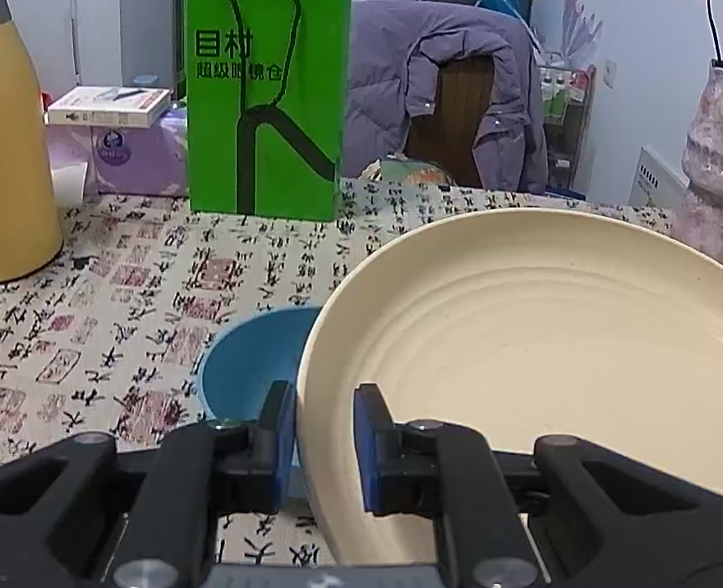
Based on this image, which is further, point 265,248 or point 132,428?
point 265,248

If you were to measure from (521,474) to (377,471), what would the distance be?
0.025 meters

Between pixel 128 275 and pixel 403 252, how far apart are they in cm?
45.5

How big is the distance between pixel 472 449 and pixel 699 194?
0.742 m

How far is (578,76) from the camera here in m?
2.077

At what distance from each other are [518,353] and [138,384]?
345 mm

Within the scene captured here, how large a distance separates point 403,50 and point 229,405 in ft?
3.585

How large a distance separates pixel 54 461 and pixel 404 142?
4.372ft

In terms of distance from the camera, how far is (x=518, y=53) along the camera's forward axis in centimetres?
126.5

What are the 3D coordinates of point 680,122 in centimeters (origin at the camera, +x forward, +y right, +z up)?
(145.6, 87.1, 44.5)

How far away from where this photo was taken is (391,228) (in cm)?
72.6

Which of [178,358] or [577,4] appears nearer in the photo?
[178,358]

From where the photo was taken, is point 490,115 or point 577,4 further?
point 577,4

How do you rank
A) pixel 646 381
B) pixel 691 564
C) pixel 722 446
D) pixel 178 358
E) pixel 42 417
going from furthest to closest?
pixel 178 358
pixel 42 417
pixel 646 381
pixel 722 446
pixel 691 564

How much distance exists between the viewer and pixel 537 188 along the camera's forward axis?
1446 mm

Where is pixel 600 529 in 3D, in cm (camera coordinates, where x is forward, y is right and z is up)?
(7.0, 3.0, -3.0)

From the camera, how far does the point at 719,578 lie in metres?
0.056

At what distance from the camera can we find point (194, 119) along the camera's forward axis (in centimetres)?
66.7

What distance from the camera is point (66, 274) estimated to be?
22.98 inches

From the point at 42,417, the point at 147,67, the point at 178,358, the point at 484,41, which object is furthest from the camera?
the point at 147,67

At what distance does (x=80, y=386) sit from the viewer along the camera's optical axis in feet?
1.479

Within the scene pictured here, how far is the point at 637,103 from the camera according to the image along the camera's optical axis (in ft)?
5.620

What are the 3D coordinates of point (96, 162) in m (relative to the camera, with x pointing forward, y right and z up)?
(0.715, -0.335, 0.163)
